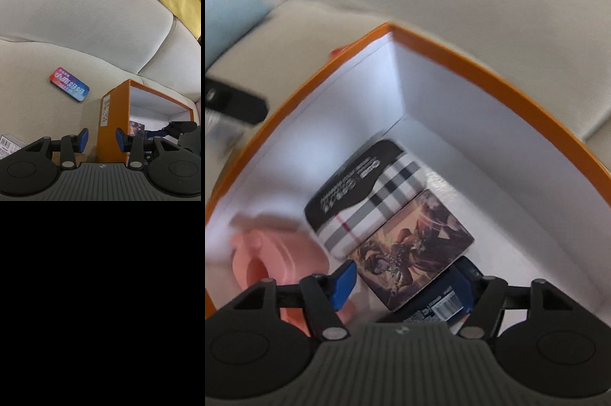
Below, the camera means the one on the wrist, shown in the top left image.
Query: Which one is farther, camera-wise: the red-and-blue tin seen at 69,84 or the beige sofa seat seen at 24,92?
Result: The red-and-blue tin
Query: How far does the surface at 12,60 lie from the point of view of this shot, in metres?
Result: ~0.199 metres
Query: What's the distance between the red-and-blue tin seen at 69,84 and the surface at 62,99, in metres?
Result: ~0.035 metres
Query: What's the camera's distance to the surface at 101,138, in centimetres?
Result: ~22.0 centimetres
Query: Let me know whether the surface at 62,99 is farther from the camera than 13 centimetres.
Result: Yes
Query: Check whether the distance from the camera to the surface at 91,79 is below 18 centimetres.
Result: No
